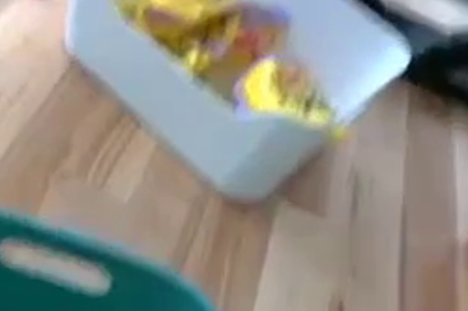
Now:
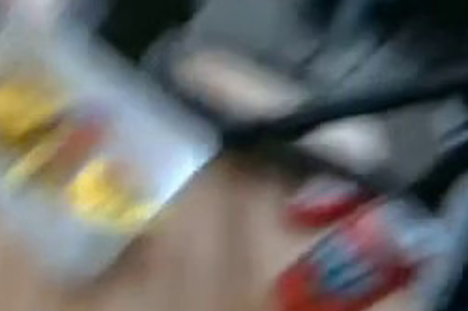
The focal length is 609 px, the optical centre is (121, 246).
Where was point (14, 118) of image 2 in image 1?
[180, 10]
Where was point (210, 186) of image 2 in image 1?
[392, 119]
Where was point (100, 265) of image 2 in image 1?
[271, 177]
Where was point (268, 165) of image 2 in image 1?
out of view
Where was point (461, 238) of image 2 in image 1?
out of view
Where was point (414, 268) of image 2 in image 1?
out of view
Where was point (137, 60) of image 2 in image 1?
out of view
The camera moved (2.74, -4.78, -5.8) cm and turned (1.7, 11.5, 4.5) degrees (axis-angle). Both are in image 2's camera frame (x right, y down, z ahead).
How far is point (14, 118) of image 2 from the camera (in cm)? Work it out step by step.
Same point in image 1: (180, 10)
Lens distortion: small
With the camera's turn undone = (180, 10) rotated by (-1.7, -11.5, -4.5) degrees = (40, 31)
Disparity in y = 31 − 118 = -87 px
Pixels from centre = 31 − 246 = -215 px
Depth = (focal length × move down − pixels from centre × move ahead) ÷ disparity = (609 × (-4.78) − (-215) × (-5.8)) ÷ (-87) = (-2911.02 − 1247) ÷ (-87) = -4158.02 ÷ (-87) = 47.8 cm
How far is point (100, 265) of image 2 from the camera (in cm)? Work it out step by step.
Same point in image 1: (271, 177)
Lens distortion: small
With the camera's turn undone = (271, 177) rotated by (-1.7, -11.5, -4.5) degrees = (141, 190)
Disparity in y = 190 − 265 = -75 px
Pixels from centre = 190 − 246 = -56 px
Depth = (focal length × move down − pixels from centre × move ahead) ÷ disparity = (609 × (-4.78) − (-56) × (-5.8)) ÷ (-75) = (-2911.02 − 324.8) ÷ (-75) = -3235.82 ÷ (-75) = 43.1 cm
